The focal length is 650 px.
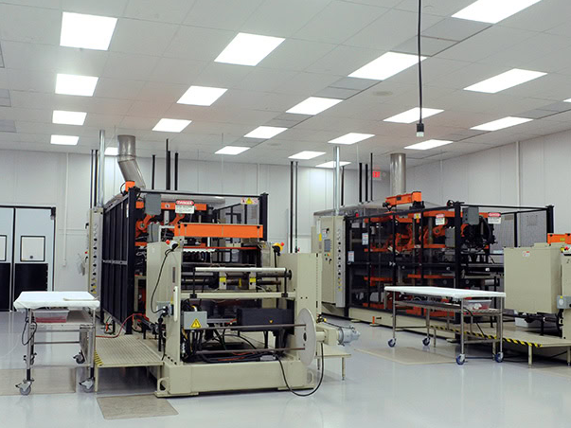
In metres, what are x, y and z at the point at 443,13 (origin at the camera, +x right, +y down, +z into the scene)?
(1.60, -2.03, 6.52)

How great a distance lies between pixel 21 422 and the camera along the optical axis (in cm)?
458

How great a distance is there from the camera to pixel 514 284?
790 centimetres

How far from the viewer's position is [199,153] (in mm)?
14592

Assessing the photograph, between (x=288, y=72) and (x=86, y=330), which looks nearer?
(x=86, y=330)

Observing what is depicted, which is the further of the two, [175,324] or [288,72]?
[288,72]

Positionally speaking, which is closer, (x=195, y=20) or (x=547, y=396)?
(x=547, y=396)

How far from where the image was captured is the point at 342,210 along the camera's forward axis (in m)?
13.7

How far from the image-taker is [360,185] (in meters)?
15.5

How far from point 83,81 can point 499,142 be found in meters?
8.40

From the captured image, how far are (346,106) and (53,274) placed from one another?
7935 mm

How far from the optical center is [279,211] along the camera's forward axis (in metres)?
16.3

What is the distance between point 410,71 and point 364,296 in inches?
195

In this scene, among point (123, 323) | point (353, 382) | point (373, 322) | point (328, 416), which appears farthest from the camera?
point (373, 322)

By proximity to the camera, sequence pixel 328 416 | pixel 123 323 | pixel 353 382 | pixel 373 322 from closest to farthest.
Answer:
1. pixel 328 416
2. pixel 353 382
3. pixel 123 323
4. pixel 373 322

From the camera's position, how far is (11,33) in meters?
7.04

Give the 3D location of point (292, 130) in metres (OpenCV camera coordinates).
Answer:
(0.12, -1.57, 12.11)

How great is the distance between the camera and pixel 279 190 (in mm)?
16250

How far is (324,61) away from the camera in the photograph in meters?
8.05

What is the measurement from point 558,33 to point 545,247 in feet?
7.87

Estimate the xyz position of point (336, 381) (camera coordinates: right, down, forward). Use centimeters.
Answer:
(50, 162, 627)

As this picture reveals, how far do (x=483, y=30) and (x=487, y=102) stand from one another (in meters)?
3.19

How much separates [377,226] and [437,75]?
378 centimetres
